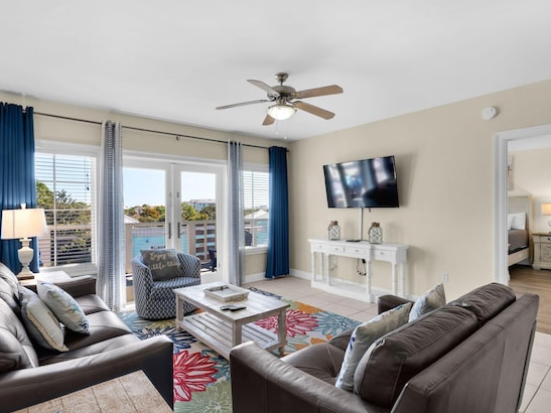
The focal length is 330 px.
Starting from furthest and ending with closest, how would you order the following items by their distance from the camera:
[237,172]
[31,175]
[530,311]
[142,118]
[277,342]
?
[237,172] > [142,118] > [31,175] > [277,342] > [530,311]

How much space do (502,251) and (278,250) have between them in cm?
325

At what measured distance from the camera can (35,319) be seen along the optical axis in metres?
1.85

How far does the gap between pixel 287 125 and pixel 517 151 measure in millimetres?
5252

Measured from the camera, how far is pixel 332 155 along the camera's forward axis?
17.6ft

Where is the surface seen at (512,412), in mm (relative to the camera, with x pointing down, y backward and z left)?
(1092, -1781, -1253)

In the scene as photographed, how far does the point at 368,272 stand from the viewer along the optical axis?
443 cm

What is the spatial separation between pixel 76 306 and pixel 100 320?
0.32 meters

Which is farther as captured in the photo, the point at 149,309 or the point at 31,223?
the point at 149,309

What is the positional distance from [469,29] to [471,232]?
7.63ft

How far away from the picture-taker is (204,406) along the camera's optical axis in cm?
216

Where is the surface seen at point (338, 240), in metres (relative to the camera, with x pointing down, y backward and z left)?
(0.51, -5.04, -0.96)

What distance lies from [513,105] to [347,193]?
7.25ft

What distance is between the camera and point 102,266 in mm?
3904

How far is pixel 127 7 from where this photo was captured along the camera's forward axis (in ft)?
6.74

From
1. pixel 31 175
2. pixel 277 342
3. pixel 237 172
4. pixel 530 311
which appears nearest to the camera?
pixel 530 311

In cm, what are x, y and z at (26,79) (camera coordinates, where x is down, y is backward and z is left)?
(-120, -308, 234)

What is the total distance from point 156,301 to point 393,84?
3.38m

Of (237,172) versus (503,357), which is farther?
(237,172)

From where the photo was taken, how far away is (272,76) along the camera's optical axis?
309 cm

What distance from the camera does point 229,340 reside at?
9.49 feet

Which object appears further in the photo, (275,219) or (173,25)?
(275,219)

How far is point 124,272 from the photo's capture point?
13.4ft
